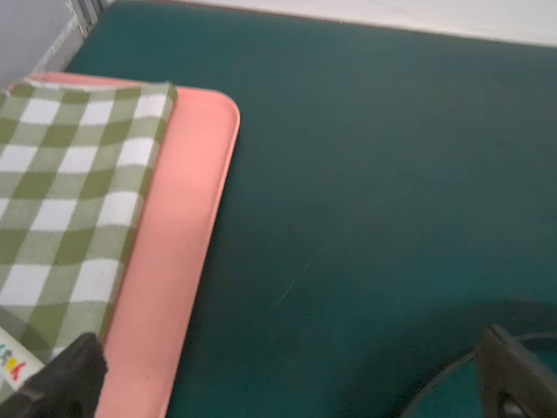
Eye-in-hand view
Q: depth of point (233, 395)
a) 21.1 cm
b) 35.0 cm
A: a)
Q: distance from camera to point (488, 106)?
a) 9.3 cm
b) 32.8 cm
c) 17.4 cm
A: b)
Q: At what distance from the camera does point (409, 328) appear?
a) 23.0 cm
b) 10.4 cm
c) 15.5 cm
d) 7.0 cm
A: a)
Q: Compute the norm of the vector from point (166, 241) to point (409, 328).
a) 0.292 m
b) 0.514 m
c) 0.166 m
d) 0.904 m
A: c)
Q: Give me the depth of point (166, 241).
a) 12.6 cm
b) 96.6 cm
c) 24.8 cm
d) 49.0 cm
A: c)
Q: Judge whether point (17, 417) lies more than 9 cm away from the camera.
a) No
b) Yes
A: a)
